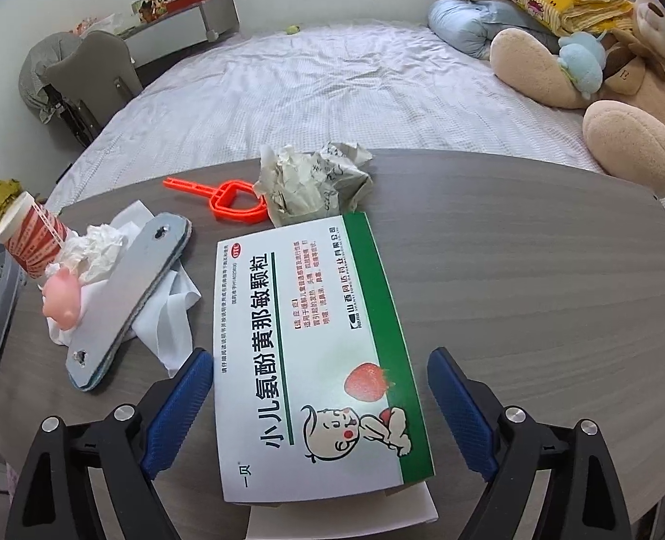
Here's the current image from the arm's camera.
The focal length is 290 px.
Of the crumpled paper wad @ (313, 184) and the white-green medicine box @ (319, 360), the one farther from the camera is the crumpled paper wad.
Of the point at (261, 365) and the point at (332, 270), the lower depth value goes to the point at (261, 365).
The camera's distance to the point at (223, 84) comes out to 63.6 cm.
The point at (193, 356) is at a depth of 9.8 cm.
Of the point at (386, 455) and the point at (376, 90), the one sitting further away is the point at (376, 90).
